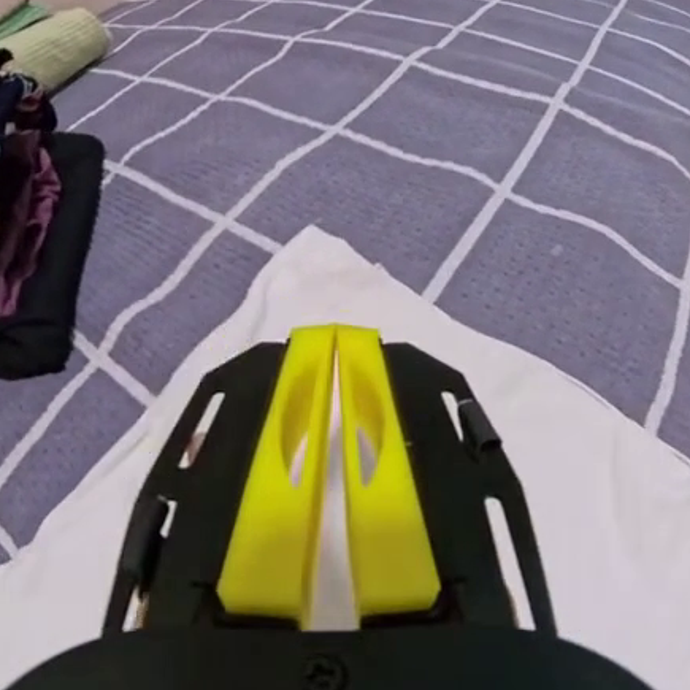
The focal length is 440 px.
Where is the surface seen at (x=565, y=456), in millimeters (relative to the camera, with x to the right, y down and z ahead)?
(166, 84, 306)

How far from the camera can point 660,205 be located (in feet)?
1.37

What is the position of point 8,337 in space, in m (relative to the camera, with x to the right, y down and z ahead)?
(-0.379, -0.008, 0.420)

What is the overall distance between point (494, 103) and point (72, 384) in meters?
0.64

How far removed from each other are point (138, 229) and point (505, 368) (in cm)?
46.6

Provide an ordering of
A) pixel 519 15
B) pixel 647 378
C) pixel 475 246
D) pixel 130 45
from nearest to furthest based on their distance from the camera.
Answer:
1. pixel 647 378
2. pixel 475 246
3. pixel 519 15
4. pixel 130 45

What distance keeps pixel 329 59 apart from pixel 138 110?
0.36 meters

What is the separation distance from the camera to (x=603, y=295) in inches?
14.67

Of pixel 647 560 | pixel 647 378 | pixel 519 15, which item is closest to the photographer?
pixel 647 560

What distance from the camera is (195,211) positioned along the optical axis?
0.52m

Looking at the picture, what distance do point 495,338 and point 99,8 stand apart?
197.4cm

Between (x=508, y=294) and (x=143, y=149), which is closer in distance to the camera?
(x=508, y=294)

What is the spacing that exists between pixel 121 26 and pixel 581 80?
127.0 cm

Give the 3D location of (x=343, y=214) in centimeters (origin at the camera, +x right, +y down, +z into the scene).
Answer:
(-0.2, -14.3, 47.7)

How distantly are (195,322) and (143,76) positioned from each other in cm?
71.1

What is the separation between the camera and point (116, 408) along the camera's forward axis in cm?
39.7

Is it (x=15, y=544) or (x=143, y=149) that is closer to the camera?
(x=15, y=544)

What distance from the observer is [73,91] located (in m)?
0.83

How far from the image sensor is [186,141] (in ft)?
2.04

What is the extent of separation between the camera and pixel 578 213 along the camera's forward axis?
16.84 inches

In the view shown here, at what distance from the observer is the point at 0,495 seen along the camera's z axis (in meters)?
0.36

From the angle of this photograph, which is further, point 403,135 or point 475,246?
point 403,135

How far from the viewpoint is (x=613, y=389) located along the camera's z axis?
32.7 cm
